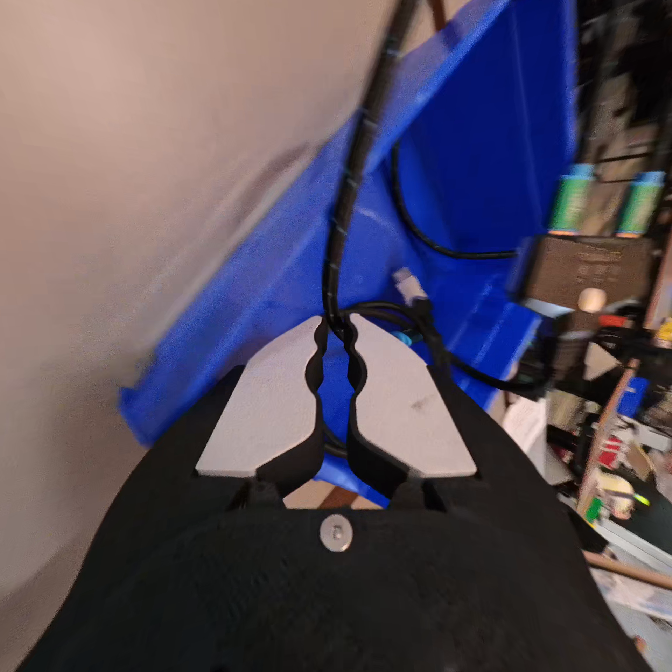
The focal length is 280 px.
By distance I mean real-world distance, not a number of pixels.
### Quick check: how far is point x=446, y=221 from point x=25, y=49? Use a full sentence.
Between point x=446, y=221 and point x=25, y=49, the distance is 29.1 cm.

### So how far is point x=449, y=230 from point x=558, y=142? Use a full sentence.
In the real scene, point x=449, y=230 and point x=558, y=142 are separated by 10.7 cm, point to point.

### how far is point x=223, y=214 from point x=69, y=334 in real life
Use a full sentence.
Taking depth into account, point x=69, y=334 and point x=223, y=214 are 10.1 cm apart.

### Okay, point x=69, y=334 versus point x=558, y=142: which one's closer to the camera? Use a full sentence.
Comparing point x=69, y=334 with point x=558, y=142, the nearer to the camera is point x=69, y=334.

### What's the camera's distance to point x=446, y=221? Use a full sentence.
From the viewpoint of this photo, point x=446, y=221 is 28.5 cm away.

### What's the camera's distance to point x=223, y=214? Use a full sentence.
Relative to the camera, point x=223, y=214 sits at a depth of 16.8 cm.

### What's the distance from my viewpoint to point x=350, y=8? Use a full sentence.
The estimated depth of point x=350, y=8 from the camera is 18.1 cm.

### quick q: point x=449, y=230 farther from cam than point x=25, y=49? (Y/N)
Y.

